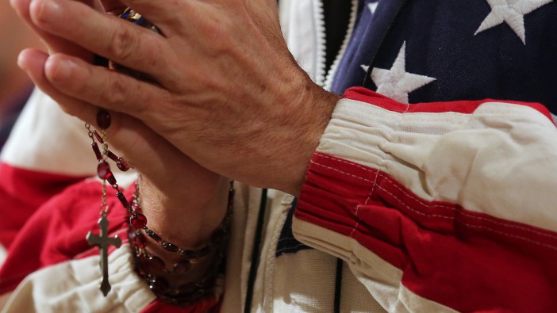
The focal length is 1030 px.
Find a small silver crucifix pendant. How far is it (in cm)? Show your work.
Position in the image: (104, 250)
Endpoints: (102, 215), (105, 296)
Apparent span = sqrt((105 - 102)**2 + (296 - 215)**2) = 81 px
Actual span ~ 4.0 cm
Depth = focal length * actual span / apparent span = 1030 * 4.0 / 81 = 50.9 cm
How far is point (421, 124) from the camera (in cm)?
51.4
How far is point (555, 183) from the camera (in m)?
0.471
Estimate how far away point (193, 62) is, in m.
0.475
